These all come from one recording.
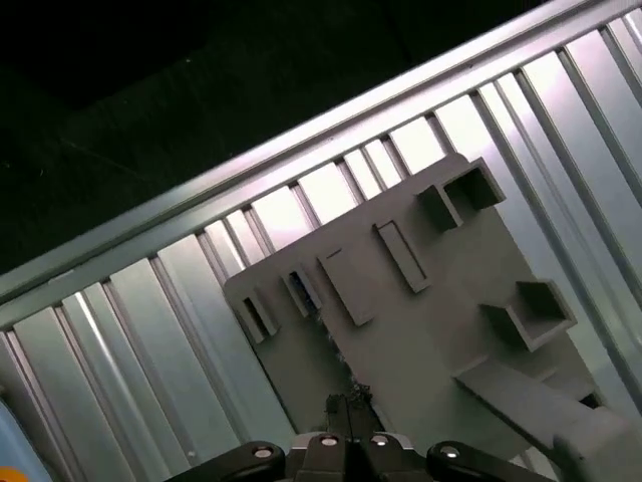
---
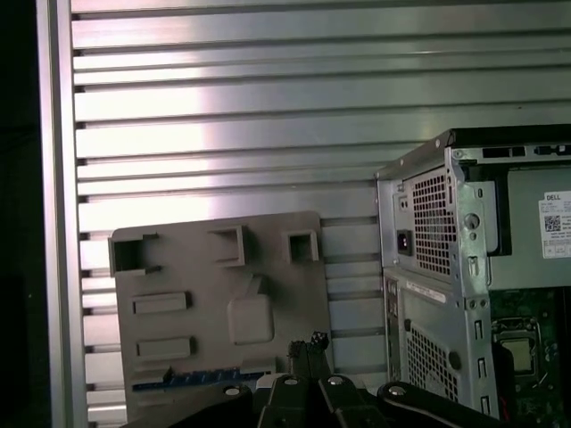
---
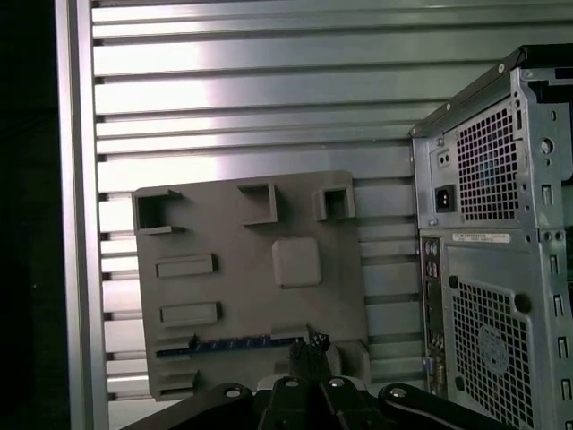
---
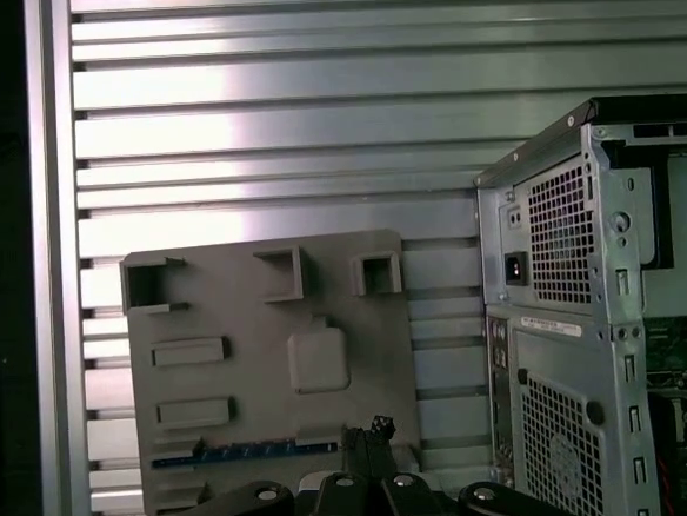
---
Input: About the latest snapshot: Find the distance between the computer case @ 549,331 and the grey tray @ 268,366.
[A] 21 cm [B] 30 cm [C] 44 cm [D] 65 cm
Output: A
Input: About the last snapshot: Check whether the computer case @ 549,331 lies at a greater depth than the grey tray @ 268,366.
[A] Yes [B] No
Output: B
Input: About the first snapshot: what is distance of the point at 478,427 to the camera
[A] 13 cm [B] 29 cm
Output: B
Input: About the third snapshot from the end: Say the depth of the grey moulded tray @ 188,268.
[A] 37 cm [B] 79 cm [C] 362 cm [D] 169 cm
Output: A
